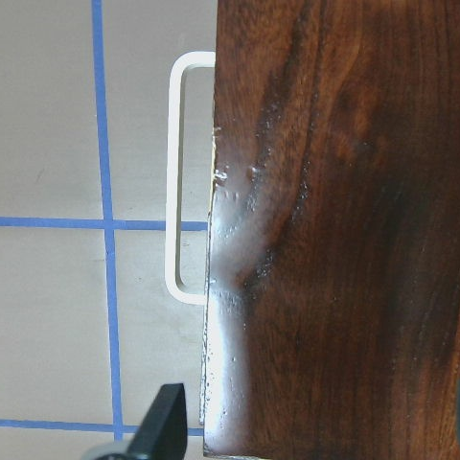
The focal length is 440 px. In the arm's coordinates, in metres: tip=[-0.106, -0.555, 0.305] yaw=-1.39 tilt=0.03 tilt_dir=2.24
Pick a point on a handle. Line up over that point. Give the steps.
Handle: pixel (195, 59)
Going straight down, the gripper lands at: (310, 309)
Error right in the image: about -0.068 m
Error up in the image: about 0.150 m
Image right, in the arm's axes = (cos(yaw), sin(yaw)) = (cos(-1.39), sin(-1.39)) = (0.180, -0.984)
Image up, in the arm's axes = (-sin(yaw), cos(yaw)) = (0.984, 0.180)
Move = error right * image right + error up * image up = -0.068 * (0.180, -0.984) + 0.150 * (0.984, 0.180) = (0.135, 0.094) m
Target = tip + move = (-0.106, -0.555) + (0.135, 0.094) = (0.029, -0.461) m
Length of the move = sqrt(0.135^2 + 0.094^2) = 0.165 m
Already lined up (within 0.02 m)? 0.165 >= 0.02, so no
